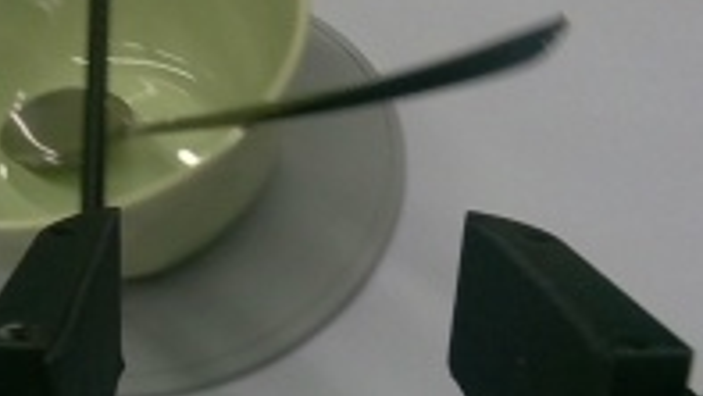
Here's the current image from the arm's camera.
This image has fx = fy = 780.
Seen from the camera, the surface at (383, 37) lies at a depth of 11.1 inches.
The scene depth at the green bowl at (66, 87) is 9.4 inches.
The direct distance between the spoon at (297, 101) and the small grey plate at (315, 265) works out to 3.1 inches.
Straight-line distance, the surface at (337, 290) to the green bowl at (66, 87): 4.3 inches.
Along the camera's viewing axis, the spoon at (297, 101) is 6.0 inches out.
